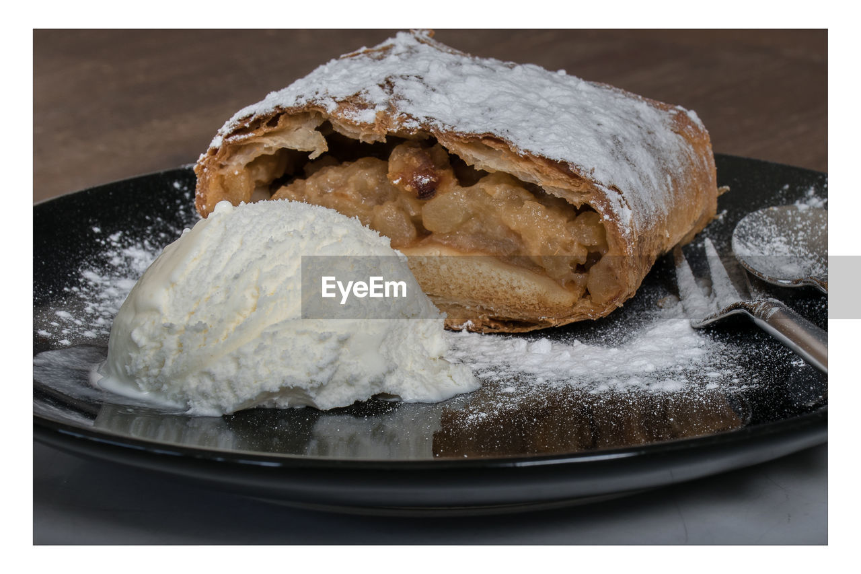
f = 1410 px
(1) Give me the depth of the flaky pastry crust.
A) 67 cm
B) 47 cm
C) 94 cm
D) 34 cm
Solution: D)
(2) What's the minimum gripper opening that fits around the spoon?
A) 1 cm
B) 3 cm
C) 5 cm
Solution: B)
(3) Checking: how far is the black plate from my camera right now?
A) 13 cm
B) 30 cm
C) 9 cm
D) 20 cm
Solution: B)
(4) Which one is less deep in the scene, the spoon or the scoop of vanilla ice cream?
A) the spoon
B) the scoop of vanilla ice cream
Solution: B)
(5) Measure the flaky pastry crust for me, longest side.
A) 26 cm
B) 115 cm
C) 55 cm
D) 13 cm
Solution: D)
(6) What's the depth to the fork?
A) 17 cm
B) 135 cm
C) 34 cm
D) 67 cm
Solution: C)
